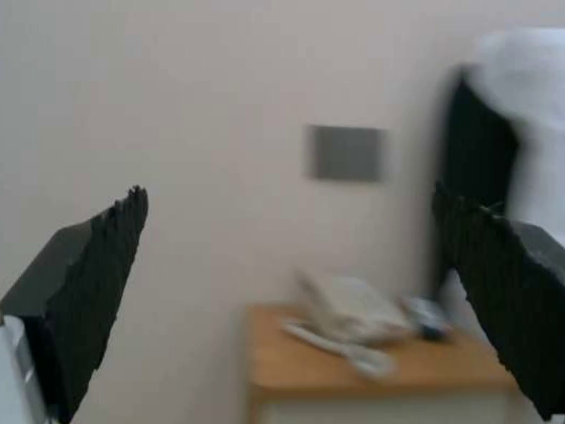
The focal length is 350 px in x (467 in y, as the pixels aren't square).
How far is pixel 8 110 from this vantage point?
2.049 feet

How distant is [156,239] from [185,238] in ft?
0.185

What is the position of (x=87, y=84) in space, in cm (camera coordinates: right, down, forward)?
(-36.9, -18.1, 64.2)

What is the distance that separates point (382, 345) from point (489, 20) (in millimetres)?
580

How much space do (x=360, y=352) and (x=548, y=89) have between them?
1.665 ft

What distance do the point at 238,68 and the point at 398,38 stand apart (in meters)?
0.334

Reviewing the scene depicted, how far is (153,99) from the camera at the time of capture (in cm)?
66.4

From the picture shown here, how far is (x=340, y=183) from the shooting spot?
29.60 inches

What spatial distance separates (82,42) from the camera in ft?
2.078

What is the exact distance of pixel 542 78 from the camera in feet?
2.167

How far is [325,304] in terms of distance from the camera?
559mm

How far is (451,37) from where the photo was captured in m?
0.753

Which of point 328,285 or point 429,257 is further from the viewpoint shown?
point 429,257

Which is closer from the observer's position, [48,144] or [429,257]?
[48,144]

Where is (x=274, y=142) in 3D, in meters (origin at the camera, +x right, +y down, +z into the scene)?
(-0.017, -0.106, 0.711)

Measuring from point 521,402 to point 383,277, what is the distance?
0.314m

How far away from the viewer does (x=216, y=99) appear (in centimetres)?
68.3

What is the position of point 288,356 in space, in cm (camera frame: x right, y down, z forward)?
(0.8, 15.4, 50.6)

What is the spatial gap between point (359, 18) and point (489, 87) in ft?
0.913

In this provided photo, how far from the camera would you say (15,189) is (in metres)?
0.640
